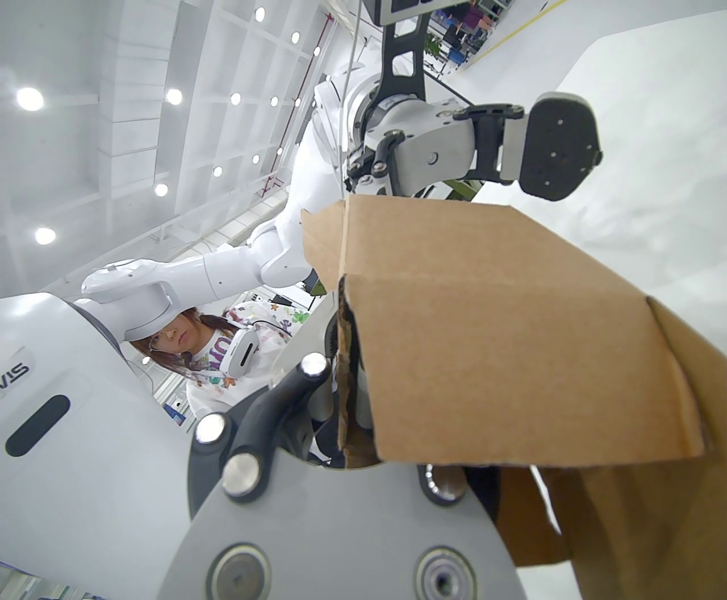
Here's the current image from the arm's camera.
camera-nearest of the spot at (244, 459) and the spot at (469, 169):
The spot at (244, 459)
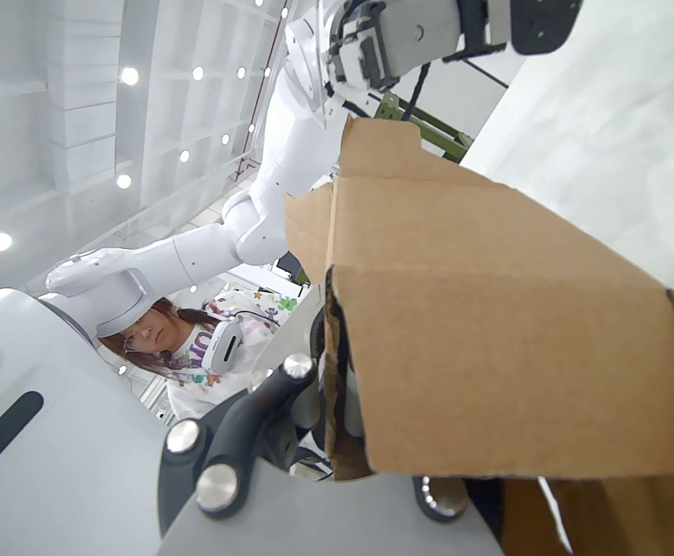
camera-nearest of the spot at (246, 167) and the spot at (372, 18):
The spot at (372, 18)
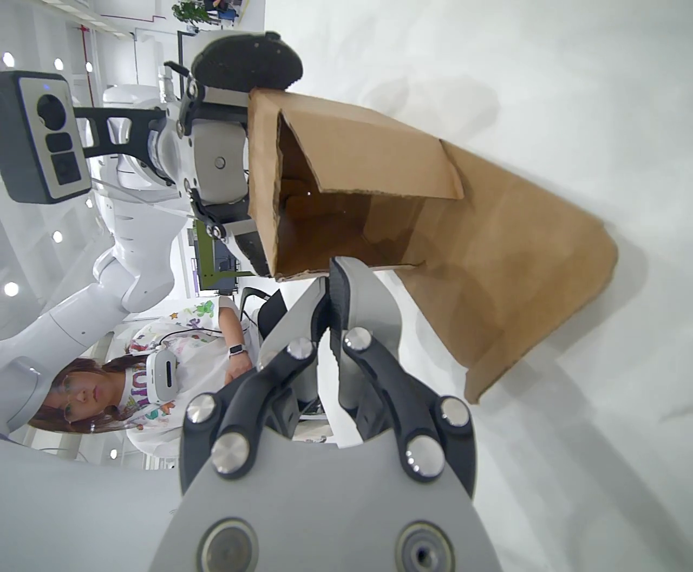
camera-nearest of the spot at (136, 69) and the spot at (429, 165):
The spot at (429, 165)
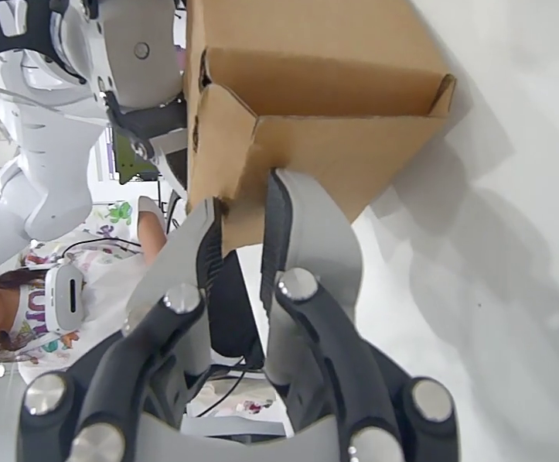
camera-nearest of the spot at (318, 447) and the spot at (487, 412):
The spot at (318, 447)
